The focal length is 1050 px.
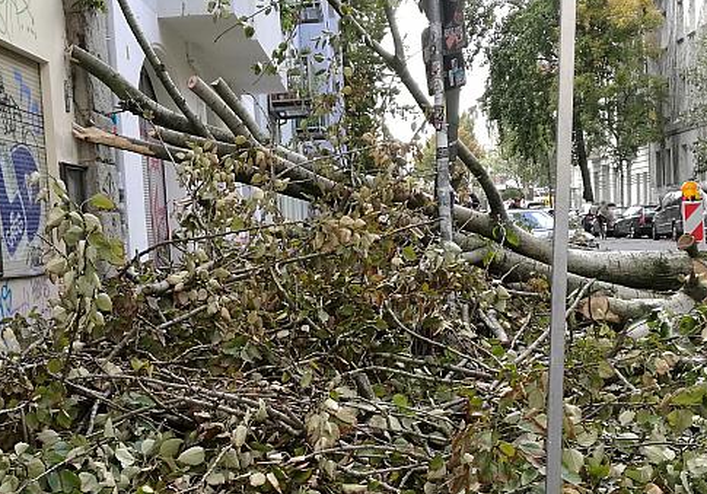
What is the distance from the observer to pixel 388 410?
5073 millimetres

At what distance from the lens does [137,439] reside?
15.9 feet

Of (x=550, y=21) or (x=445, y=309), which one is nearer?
(x=445, y=309)

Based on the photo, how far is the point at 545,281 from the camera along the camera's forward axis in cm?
787

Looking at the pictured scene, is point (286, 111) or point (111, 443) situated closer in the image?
point (111, 443)

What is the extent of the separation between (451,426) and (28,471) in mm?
1900

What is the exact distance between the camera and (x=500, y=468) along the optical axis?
12.2 ft

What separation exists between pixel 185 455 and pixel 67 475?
498mm

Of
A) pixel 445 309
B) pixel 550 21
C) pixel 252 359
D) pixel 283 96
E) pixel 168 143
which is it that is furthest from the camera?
pixel 550 21

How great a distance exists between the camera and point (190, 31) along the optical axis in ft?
46.0

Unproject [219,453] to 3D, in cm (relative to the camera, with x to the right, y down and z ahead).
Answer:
(-56, 86, 438)

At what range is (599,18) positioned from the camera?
4803cm

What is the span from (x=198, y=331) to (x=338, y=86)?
3896mm

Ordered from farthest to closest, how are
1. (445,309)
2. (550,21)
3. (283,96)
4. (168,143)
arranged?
(550,21) → (283,96) → (168,143) → (445,309)

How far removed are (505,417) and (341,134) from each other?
15.4 feet

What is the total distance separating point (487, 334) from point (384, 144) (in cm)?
157

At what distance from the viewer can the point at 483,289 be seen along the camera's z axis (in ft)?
22.8

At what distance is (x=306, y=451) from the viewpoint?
4.71 m

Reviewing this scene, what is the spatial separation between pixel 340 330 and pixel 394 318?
0.32m

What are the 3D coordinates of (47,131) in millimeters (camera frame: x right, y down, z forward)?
(-2655, -999, 9219)

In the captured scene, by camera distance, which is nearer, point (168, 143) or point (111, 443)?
point (111, 443)

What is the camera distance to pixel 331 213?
21.7ft

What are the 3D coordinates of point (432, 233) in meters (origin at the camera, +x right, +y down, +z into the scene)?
(0.59, -0.10, 7.89)
